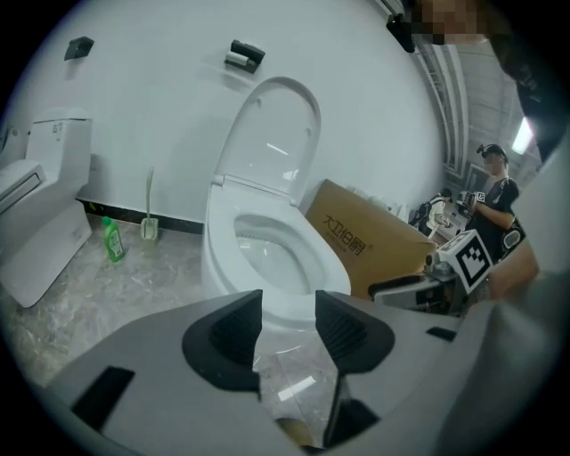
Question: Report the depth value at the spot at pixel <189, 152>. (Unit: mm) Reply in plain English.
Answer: Looking through the camera, the spot at pixel <189, 152> is about 558 millimeters away.

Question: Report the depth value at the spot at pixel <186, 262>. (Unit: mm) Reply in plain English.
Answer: Looking through the camera, the spot at pixel <186, 262> is about 615 millimeters away.

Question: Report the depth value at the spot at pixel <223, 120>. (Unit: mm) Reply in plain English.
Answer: Looking through the camera, the spot at pixel <223, 120> is about 541 millimeters away.

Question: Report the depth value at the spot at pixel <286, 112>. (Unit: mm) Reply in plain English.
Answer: Looking through the camera, the spot at pixel <286, 112> is about 468 millimeters away.

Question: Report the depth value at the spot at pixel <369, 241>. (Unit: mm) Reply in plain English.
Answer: Looking through the camera, the spot at pixel <369, 241> is about 602 millimeters away.

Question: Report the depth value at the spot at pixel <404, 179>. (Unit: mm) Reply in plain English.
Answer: Looking through the camera, the spot at pixel <404, 179> is about 1390 millimeters away.

